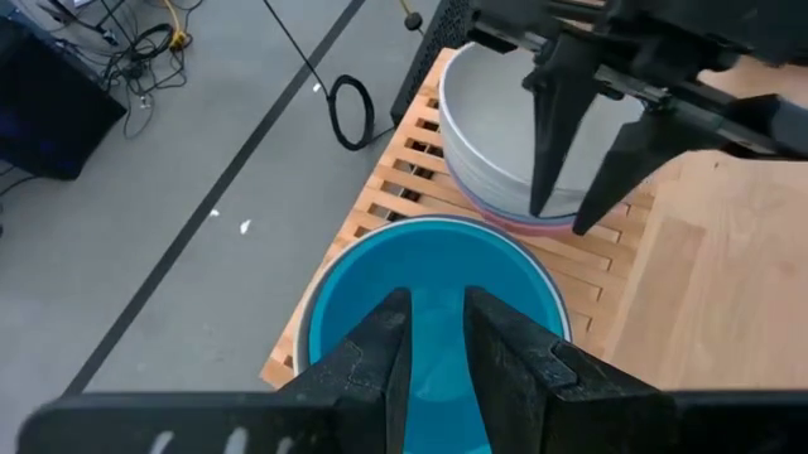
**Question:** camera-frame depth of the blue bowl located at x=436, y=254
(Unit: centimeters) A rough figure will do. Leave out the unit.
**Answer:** 30

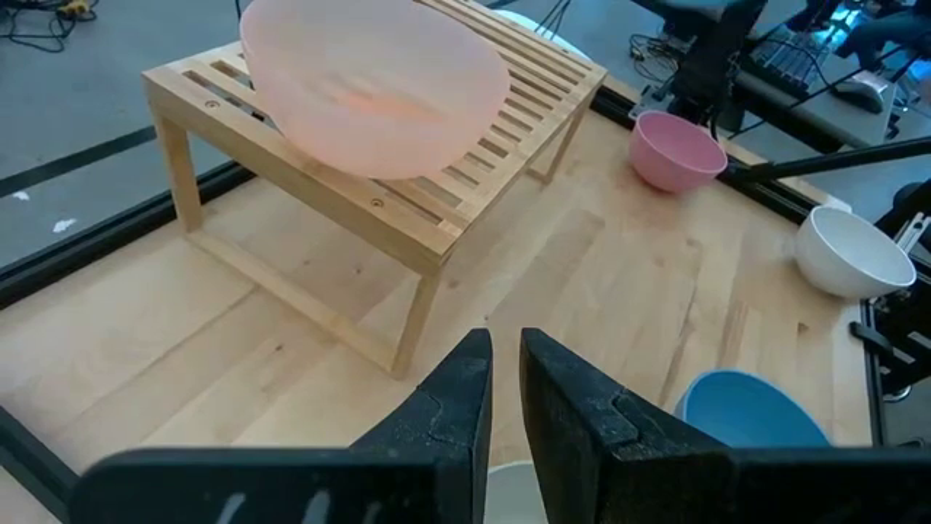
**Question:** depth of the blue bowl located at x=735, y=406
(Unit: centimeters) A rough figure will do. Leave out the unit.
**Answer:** 44

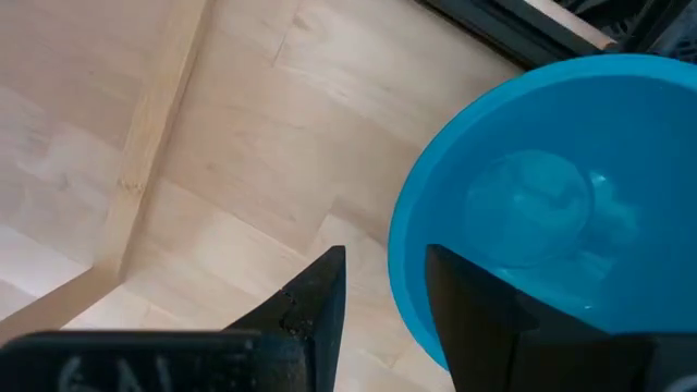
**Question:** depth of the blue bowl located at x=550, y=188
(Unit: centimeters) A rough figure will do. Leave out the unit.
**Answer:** 19

